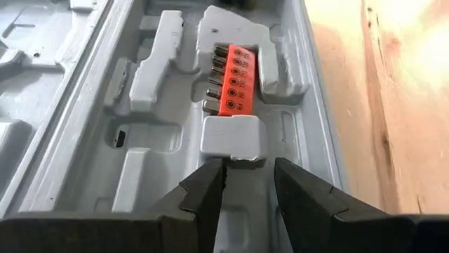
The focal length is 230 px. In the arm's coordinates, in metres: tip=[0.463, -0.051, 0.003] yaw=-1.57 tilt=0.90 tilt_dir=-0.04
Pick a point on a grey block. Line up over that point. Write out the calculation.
Grey block: at (231, 137)
Spot straight below the gripper: (247, 169)
Gap right in the picture ≈ -0.008 m
Gap up in the picture ≈ 0.015 m
Picture right, in the arm's axes = (cos(yaw), sin(yaw)) = (cos(-1.57), sin(-1.57)) = (0.001, -1.000)
Picture up, in the arm's axes = (-sin(yaw), cos(yaw)) = (1.000, 0.001)
Move = gap right * picture right + gap up * picture up = -0.008 * (0.001, -1.000) + 0.015 * (1.000, 0.001) = (0.015, 0.008) m
New position = tip + move = (0.463, -0.051) + (0.015, 0.008) = (0.478, -0.043) m
Distance to move = sqrt(0.015^2 + 0.008^2) = 0.017 m
Lined up before the move (within 0.02 m)? 0.017 < 0.02, so yes
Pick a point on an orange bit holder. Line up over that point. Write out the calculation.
Orange bit holder: at (235, 69)
Spot straight below the gripper: (247, 169)
Gap right in the picture ≈ -0.006 m
Gap up in the picture ≈ 0.056 m
Picture right, in the arm's axes = (cos(yaw), sin(yaw)) = (cos(-1.57), sin(-1.57)) = (0.001, -1.000)
Picture up, in the arm's axes = (-sin(yaw), cos(yaw)) = (1.000, 0.001)
Move = gap right * picture right + gap up * picture up = -0.006 * (0.001, -1.000) + 0.056 * (1.000, 0.001) = (0.056, 0.006) m
New position = tip + move = (0.463, -0.051) + (0.056, 0.006) = (0.519, -0.045) m
Distance to move = sqrt(0.056^2 + 0.006^2) = 0.056 m
Lined up before the move (within 0.02 m)? 0.056 >= 0.02, so no
